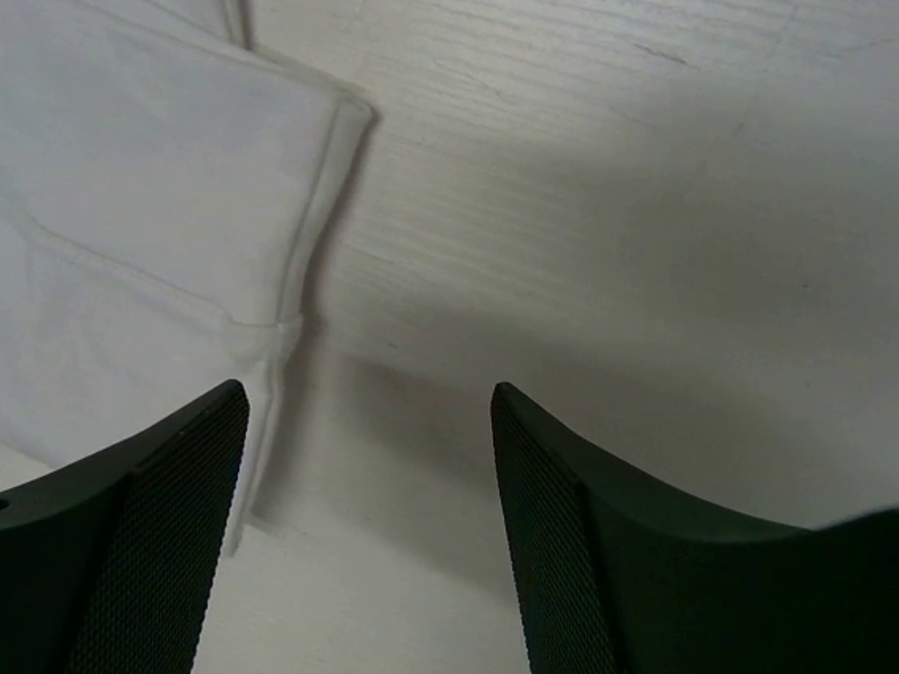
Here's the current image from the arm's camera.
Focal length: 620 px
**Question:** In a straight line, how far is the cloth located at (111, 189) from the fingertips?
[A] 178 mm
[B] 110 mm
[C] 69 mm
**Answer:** B

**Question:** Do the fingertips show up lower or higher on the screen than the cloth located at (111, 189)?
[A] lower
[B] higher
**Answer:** A

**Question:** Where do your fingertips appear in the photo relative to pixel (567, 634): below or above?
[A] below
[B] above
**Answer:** B

